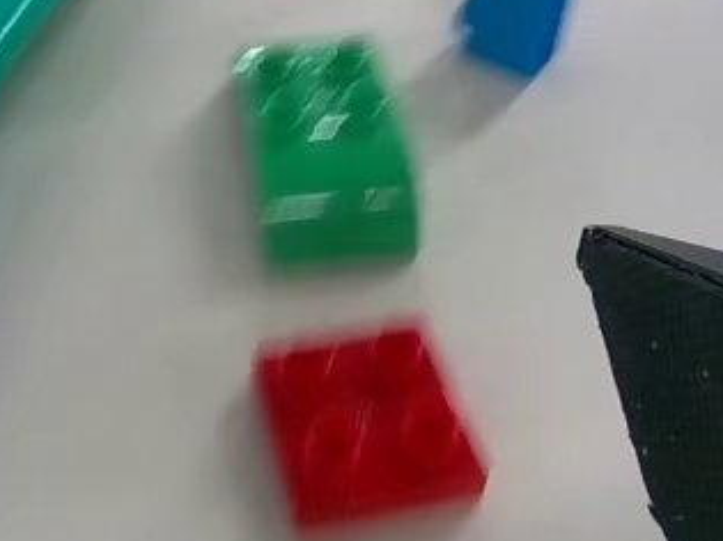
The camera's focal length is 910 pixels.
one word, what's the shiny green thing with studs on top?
Block
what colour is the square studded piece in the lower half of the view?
It's red.
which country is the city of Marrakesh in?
Marrakesh is in Morocco.
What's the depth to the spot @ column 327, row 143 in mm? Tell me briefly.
Roughly 191 mm.
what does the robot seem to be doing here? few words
Picking up toy blocks
